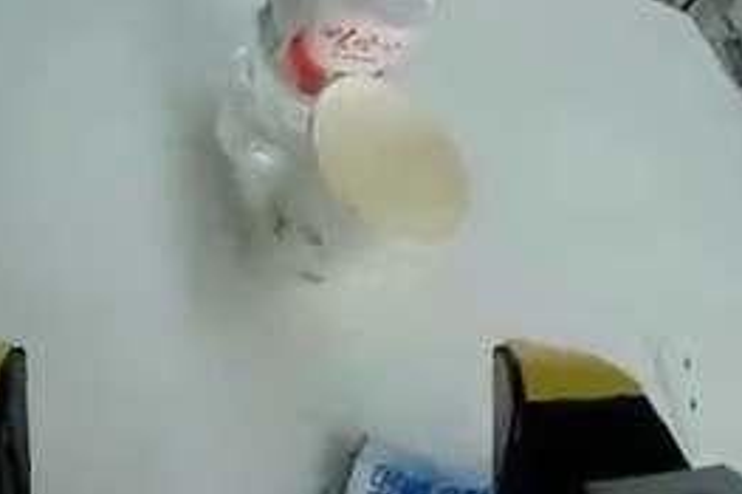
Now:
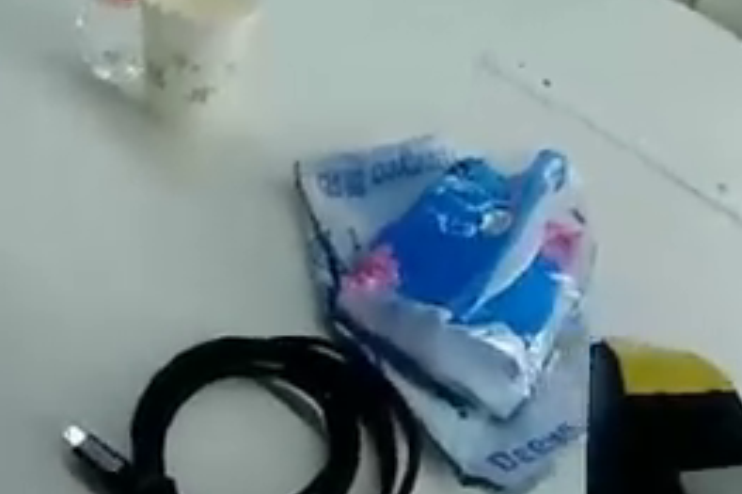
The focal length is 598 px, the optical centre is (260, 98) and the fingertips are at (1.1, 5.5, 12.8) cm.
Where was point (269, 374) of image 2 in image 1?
out of view
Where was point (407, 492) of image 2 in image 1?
out of view
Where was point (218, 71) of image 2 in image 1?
[348, 271]
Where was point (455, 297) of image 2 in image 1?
out of view
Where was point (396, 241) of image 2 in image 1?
out of view
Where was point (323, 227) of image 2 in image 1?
out of view
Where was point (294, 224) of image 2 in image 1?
out of view
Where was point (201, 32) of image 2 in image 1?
[352, 229]
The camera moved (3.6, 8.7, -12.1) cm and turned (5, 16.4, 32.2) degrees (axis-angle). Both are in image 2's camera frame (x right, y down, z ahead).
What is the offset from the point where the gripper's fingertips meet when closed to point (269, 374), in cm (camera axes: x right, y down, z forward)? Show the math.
Same point in image 1: out of view, so can't triangulate
Estimated depth ≈ 23.1 cm
Right of the camera ≈ 0.4 cm
Down from the camera ≈ 11.5 cm
From the fingertips = (right, down, depth) - fingertips = (0.4, 11.5, 23.1) - (1.1, 5.5, 12.8) = (-0.7, 6.0, 10.3) cm
Between the fingers? no
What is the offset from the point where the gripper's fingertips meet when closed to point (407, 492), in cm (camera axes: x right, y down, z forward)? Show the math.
Same point in image 1: out of view, so can't triangulate
Estimated depth ≈ 19.0 cm
Right of the camera ≈ 5.7 cm
Down from the camera ≈ 15.3 cm
From the fingertips = (right, down, depth) - fingertips = (5.7, 15.3, 19.0) - (1.1, 5.5, 12.8) = (4.6, 9.8, 6.2) cm
Between the fingers? no
